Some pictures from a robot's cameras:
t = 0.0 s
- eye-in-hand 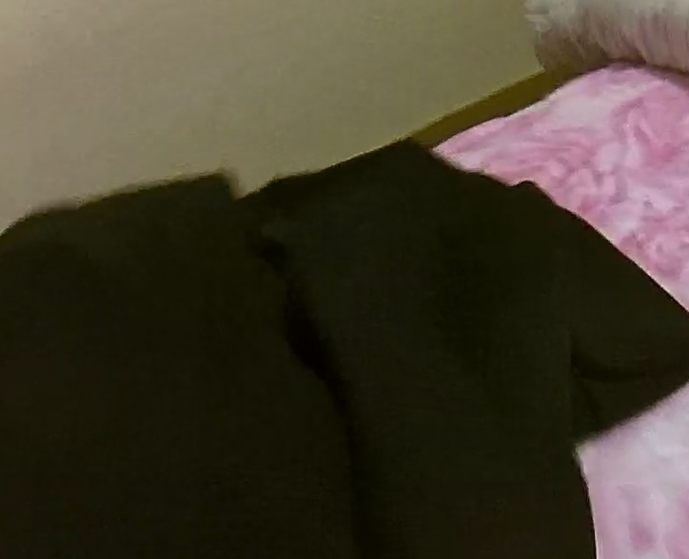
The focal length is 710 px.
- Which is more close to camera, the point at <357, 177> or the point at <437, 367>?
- the point at <437, 367>
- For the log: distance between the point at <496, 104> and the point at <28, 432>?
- 132.9 centimeters
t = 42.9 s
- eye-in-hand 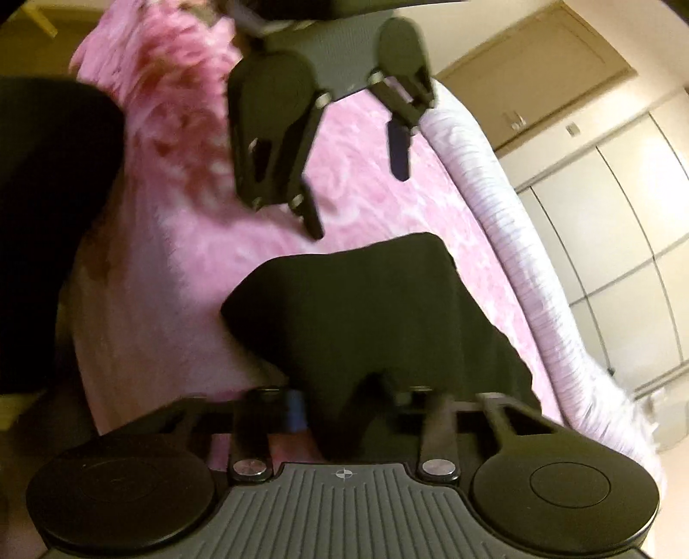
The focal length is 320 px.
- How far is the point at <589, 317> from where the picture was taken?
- 165.3 centimeters
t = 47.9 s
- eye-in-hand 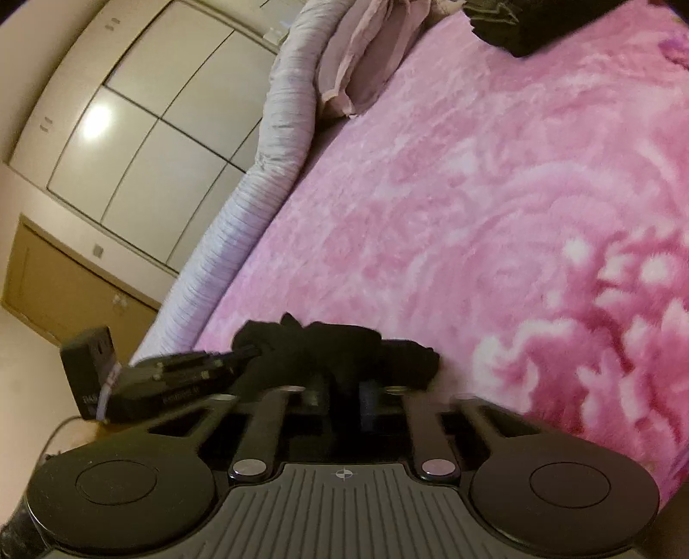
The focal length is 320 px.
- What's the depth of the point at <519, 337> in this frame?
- 16.1 centimeters
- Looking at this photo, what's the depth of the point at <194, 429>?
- 6.8 centimeters
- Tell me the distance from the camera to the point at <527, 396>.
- 14.0 centimeters
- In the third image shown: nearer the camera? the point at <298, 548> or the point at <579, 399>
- the point at <298, 548>
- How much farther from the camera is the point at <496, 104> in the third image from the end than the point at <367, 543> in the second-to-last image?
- 141.2 centimeters
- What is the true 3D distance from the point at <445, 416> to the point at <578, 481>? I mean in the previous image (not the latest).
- 4.0 centimeters
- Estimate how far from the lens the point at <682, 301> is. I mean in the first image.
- 33.5 centimeters
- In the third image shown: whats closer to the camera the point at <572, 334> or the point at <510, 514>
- the point at <510, 514>
